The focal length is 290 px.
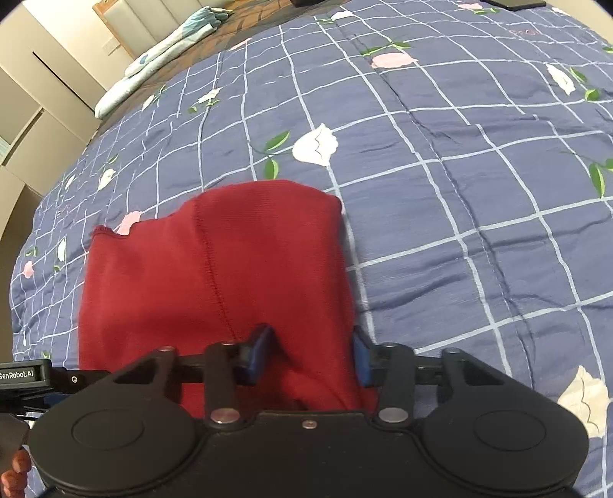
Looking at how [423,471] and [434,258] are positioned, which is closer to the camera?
[423,471]

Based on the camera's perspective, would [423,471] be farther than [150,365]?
No

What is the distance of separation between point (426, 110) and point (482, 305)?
0.578 ft

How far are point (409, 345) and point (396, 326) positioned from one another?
1.4 cm

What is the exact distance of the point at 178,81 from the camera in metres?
0.448

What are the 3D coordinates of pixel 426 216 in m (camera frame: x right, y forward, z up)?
(0.078, 0.179, 0.032)

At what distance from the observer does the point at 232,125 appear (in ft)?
0.978

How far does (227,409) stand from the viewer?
56 mm

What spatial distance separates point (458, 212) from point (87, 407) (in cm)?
20.9

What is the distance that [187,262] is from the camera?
150 mm

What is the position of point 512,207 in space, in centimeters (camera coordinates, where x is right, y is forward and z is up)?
(13.7, 15.6, 3.8)

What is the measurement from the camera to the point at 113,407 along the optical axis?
0.049m

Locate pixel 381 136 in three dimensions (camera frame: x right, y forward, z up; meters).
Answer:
(0.060, 0.219, 0.107)

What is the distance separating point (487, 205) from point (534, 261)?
0.051 meters

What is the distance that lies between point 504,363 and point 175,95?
0.597 metres

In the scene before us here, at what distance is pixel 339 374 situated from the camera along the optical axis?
0.117m

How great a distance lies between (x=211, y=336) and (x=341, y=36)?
1.360 feet

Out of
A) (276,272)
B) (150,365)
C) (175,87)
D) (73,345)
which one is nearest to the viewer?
(150,365)

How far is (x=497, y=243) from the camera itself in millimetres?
153

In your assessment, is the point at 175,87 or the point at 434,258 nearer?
the point at 434,258

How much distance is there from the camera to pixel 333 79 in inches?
10.51

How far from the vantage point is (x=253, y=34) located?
1.866 ft

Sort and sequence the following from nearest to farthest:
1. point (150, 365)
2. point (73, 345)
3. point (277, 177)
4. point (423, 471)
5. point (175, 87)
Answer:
point (423, 471), point (150, 365), point (277, 177), point (73, 345), point (175, 87)
